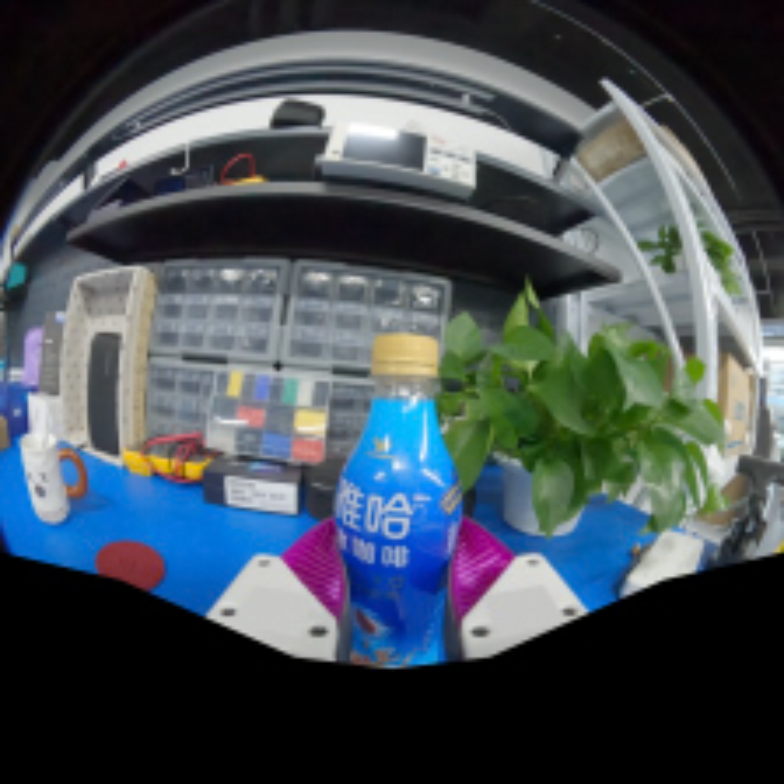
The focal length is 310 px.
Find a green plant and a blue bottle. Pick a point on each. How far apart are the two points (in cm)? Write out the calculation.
Green plant: pixel (579, 404), depth ~ 22.7 cm
Blue bottle: pixel (400, 526), depth ~ 9.5 cm
Offset across the image ~ 16.0 cm
Depth offset = 22.7 - 9.5 = 13.2 cm
Total distance = sqrt(offset across the image**2 + depth offset**2) = sqrt(16.0**2 + 13.2**2) = 20.7 cm
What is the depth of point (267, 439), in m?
0.428
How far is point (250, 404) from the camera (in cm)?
43.4
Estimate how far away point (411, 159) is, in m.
0.317
